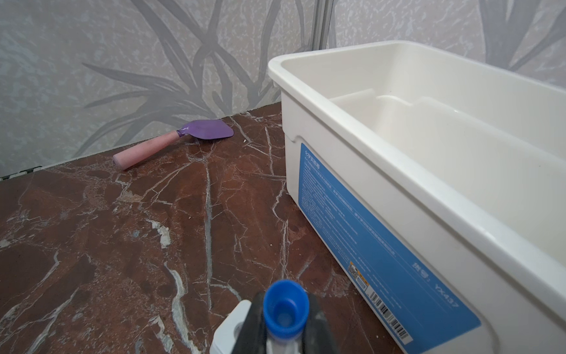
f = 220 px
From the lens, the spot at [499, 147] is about 252 mm away.
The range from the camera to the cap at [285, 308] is 79 mm.
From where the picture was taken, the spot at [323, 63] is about 262 mm away.
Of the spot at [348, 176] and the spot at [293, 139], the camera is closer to the spot at [348, 176].
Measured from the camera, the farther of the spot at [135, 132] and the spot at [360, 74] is the spot at [135, 132].
